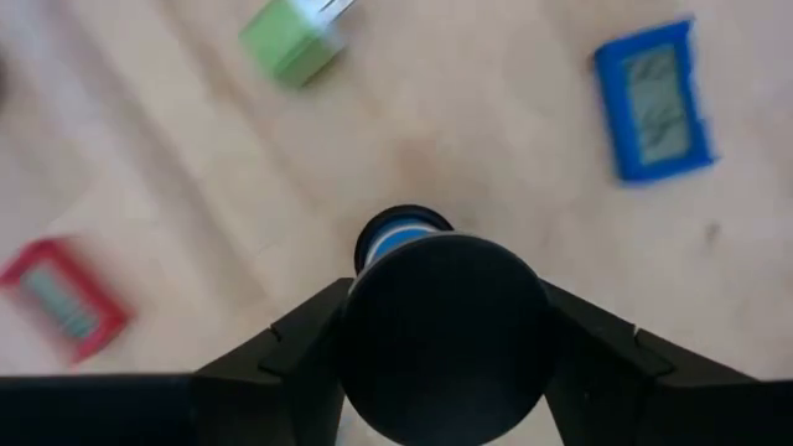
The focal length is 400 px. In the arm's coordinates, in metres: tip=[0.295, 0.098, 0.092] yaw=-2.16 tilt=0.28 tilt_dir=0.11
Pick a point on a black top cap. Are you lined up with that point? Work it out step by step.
Black top cap: pixel (444, 358)
Where the gripper would land: (436, 292)
Error right in the picture: about 0.004 m
Error up in the picture: about -0.006 m
Picture right, in the arm's axes = (cos(yaw), sin(yaw)) = (cos(-2.16), sin(-2.16)) = (-0.556, -0.831)
Picture up, in the arm's axes = (-sin(yaw), cos(yaw)) = (0.831, -0.556)
Move = error right * picture right + error up * picture up = 0.004 * (-0.556, -0.831) + (-0.006) * (0.831, -0.556) = (-0.007, 0.000) m
Goal = tip + move = (0.295, 0.098) + (-0.007, 0.000) = (0.288, 0.098) m
Distance to move = sqrt((-0.007)^2 + 0.000^2) = 0.007 m
Lined up (within 0.02 m)? 0.007 < 0.02, so yes
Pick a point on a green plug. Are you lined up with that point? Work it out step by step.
Green plug: pixel (290, 39)
Where the gripper would land: (436, 292)
Error right in the picture: about -0.067 m
Error up in the picture: about 0.086 m
Picture right, in the arm's axes = (cos(yaw), sin(yaw)) = (cos(-2.16), sin(-2.16)) = (-0.556, -0.831)
Picture up, in the arm's axes = (-sin(yaw), cos(yaw)) = (0.831, -0.556)
Move = error right * picture right + error up * picture up = -0.067 * (-0.556, -0.831) + 0.086 * (0.831, -0.556) = (0.109, 0.008) m
Goal = tip + move = (0.295, 0.098) + (0.109, 0.008) = (0.404, 0.106) m
Distance to move = sqrt(0.109^2 + 0.008^2) = 0.109 m
Lined up (within 0.02 m)? 0.109 >= 0.02, so no
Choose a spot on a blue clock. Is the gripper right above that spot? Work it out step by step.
Blue clock: pixel (659, 136)
Where the gripper would land: (436, 292)
Error right in the picture: about 0.088 m
Error up in the picture: about 0.047 m
Picture right, in the arm's axes = (cos(yaw), sin(yaw)) = (cos(-2.16), sin(-2.16)) = (-0.556, -0.831)
Picture up, in the arm's axes = (-sin(yaw), cos(yaw)) = (0.831, -0.556)
Move = error right * picture right + error up * picture up = 0.088 * (-0.556, -0.831) + 0.047 * (0.831, -0.556) = (-0.010, -0.099) m
Goal = tip + move = (0.295, 0.098) + (-0.010, -0.099) = (0.285, -0.001) m
Distance to move = sqrt((-0.010)^2 + (-0.099)^2) = 0.100 m
Lined up (within 0.02 m)? 0.100 >= 0.02, so no
